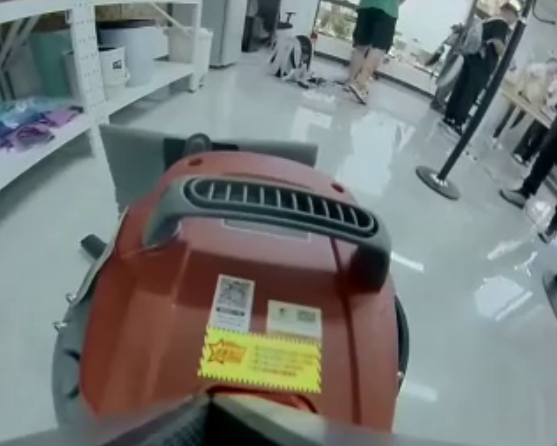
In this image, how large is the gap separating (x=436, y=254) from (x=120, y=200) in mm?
1075

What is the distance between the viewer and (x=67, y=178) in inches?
30.45

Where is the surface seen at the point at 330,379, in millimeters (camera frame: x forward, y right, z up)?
(126, 31, -80)

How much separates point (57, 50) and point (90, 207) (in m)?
0.713

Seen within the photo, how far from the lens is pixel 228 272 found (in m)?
0.142

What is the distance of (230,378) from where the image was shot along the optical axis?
0.106m

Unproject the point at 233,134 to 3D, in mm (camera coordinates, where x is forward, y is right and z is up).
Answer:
(1280, -204, 430)

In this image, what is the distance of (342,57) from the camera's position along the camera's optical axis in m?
4.680

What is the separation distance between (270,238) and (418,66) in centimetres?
593.8

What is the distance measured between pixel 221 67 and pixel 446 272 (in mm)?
2438

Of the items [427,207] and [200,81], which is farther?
[200,81]

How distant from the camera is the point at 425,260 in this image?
956mm

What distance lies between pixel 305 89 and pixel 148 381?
258.6cm

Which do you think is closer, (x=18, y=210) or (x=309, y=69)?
(x=18, y=210)

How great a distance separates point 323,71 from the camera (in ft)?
11.187

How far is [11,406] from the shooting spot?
267 mm

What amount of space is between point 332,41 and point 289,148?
535.8 centimetres

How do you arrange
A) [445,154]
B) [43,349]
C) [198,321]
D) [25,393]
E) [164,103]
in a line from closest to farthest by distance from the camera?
1. [198,321]
2. [25,393]
3. [43,349]
4. [164,103]
5. [445,154]

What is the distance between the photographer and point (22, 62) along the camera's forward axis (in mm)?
819

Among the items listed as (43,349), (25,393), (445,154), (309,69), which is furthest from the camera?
(309,69)

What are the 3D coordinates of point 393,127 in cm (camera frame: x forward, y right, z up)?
(213.1, 92.2, 76.3)

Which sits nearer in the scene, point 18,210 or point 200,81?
point 18,210

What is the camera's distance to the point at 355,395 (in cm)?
11.6
